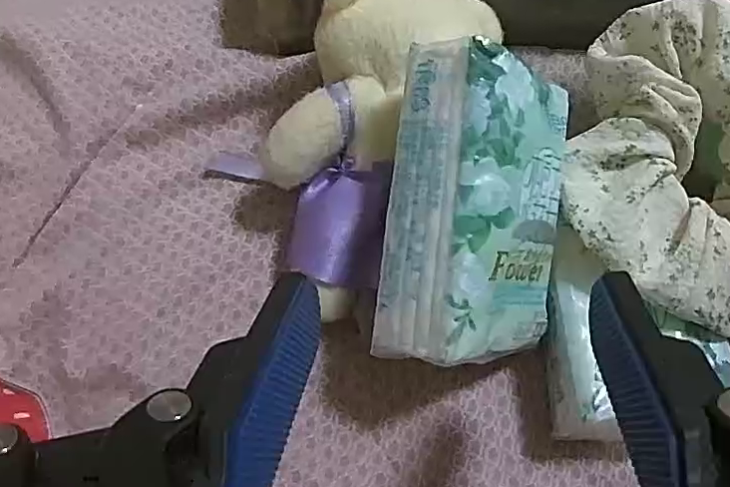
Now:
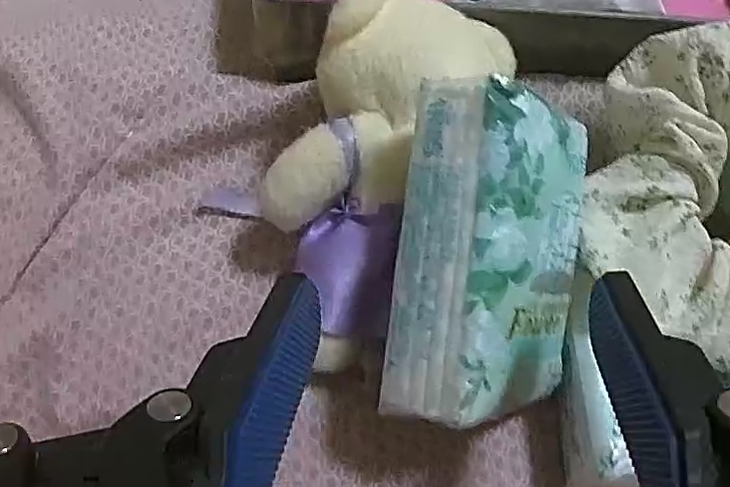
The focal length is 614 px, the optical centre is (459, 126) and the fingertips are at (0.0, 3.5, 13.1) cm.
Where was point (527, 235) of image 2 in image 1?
[509, 183]
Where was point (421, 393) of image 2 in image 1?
[410, 333]
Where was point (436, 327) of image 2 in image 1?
[423, 269]
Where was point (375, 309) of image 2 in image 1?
[369, 260]
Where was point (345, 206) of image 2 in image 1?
[341, 164]
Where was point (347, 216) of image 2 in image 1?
[343, 173]
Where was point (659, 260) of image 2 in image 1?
[637, 214]
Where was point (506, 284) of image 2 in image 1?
[489, 228]
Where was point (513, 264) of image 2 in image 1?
[495, 210]
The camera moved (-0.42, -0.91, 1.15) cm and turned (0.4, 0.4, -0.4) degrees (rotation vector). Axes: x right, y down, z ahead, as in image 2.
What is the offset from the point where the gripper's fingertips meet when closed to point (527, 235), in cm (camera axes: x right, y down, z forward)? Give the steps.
Match in image 1: (509, 183)
Lens distortion: small
With the camera's turn undone = (509, 183) rotated by (-0.4, -0.4, 0.4) degrees = (504, 188)
Shift in y = 188 - 235 = -47 px
Pixels from centre = 188 - 126 = 62 px
Depth = (focal length · move down - pixels from centre · move ahead) / shift = (614 · (-0.91) - 62 · 1.15) / (-47) = (-558.74 - 71.3) / (-47) = -630.04 / (-47) = 13.4 cm
Right of the camera = (x - centre x) · depth / focal length = (527 - 459) · 13.4 / 614 = 1.5 cm
Down from the camera = (y - centre y) · depth / focal length = (235 - 126) · 13.4 / 614 = 2.4 cm
From the fingertips = (right, down, depth) - fingertips = (1.5, 2.4, 13.4) - (0.0, 3.5, 13.1) = (1.5, -1.1, 0.3) cm
Would the fingertips close on that exact spot? maybe
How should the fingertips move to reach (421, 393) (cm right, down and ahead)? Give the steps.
Match in image 1: (410, 333)
Lens distortion: too large to triangulate
Estimated depth ≈ 12.0 cm
Right of the camera ≈ -0.8 cm
Down from the camera ≈ 5.6 cm
From the fingertips = (right, down, depth) - fingertips = (-0.8, 5.6, 12.0) - (0.0, 3.5, 13.1) = (-0.8, 2.1, -1.1) cm
Would the fingertips close on that exact spot? maybe
